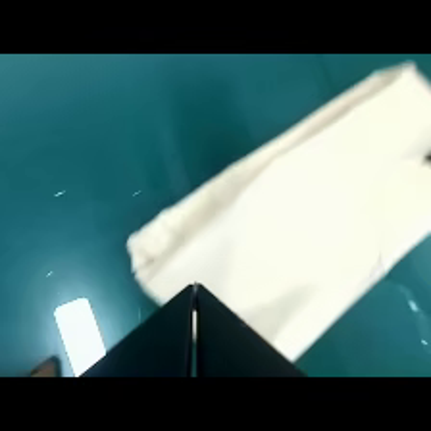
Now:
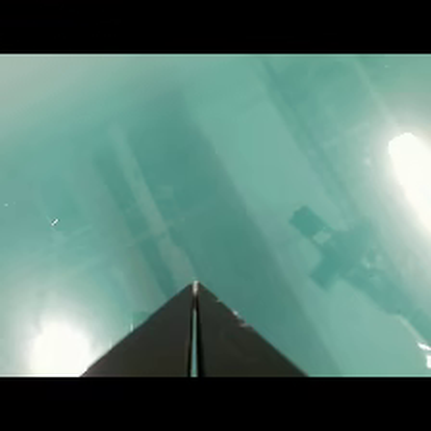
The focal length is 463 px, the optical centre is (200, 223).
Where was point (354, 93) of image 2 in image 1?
out of view
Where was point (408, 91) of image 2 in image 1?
out of view
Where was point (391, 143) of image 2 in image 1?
out of view
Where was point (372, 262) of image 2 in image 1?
out of view
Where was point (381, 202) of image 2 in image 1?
out of view
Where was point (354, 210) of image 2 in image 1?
out of view
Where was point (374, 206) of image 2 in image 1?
out of view
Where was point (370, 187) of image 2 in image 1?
out of view
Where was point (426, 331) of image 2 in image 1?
out of view
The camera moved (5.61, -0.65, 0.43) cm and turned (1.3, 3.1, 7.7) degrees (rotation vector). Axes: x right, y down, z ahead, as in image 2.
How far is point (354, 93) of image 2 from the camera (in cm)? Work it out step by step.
In image 1: out of view, so can't triangulate
Estimated depth ≈ 54.3 cm
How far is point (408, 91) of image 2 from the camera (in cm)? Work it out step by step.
In image 1: out of view, so can't triangulate
Estimated depth ≈ 55.1 cm
